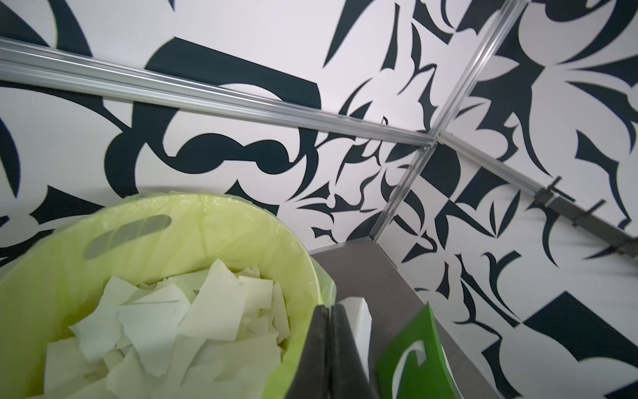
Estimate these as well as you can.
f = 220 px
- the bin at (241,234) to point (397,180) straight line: 645 mm
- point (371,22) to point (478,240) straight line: 630 mm
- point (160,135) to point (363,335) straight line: 404 mm
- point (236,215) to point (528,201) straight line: 709 mm
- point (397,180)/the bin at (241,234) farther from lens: point (397,180)
